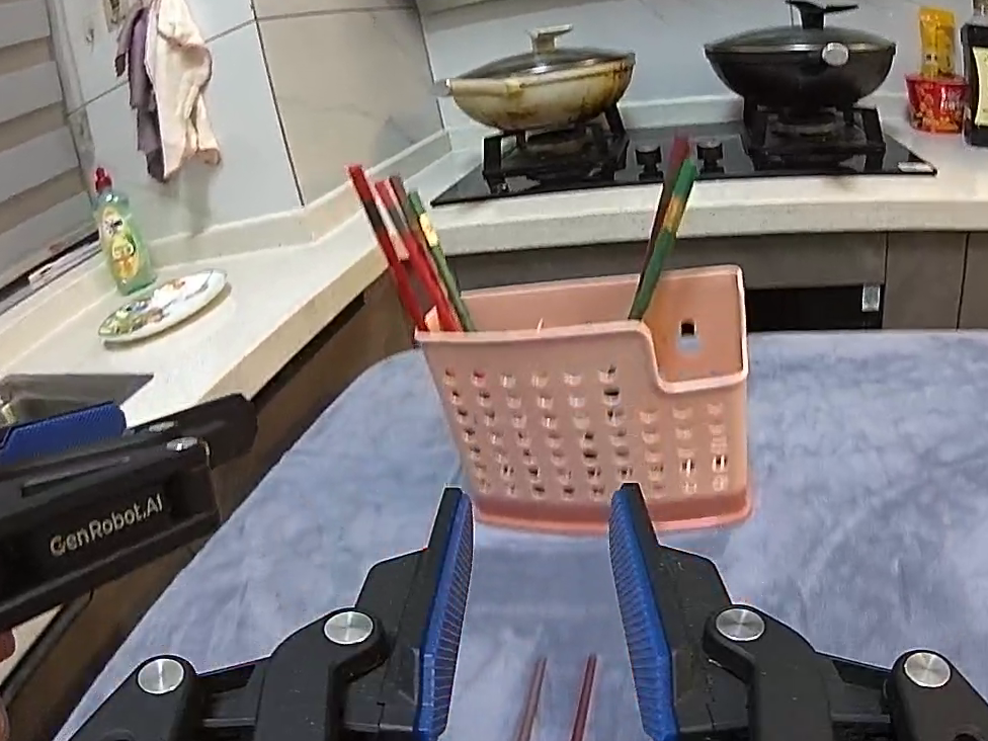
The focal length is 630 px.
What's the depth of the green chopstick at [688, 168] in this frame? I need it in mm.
The camera is separated from the green chopstick at [688, 168] by 315 millimetres.
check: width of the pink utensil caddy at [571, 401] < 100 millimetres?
no
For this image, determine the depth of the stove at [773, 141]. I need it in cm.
Relative to the camera, the stove at [773, 141] sits at a depth of 91.3 centimetres.
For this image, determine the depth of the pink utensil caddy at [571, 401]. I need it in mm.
The camera is separated from the pink utensil caddy at [571, 401] by 347 millimetres.
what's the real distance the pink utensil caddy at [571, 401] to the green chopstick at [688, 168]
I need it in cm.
The 3D distance between the pink utensil caddy at [571, 401] and the green chopstick at [688, 168] comes to 14.2 centimetres.
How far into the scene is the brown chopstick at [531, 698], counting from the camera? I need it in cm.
The brown chopstick at [531, 698] sits 29.0 centimetres from the camera.
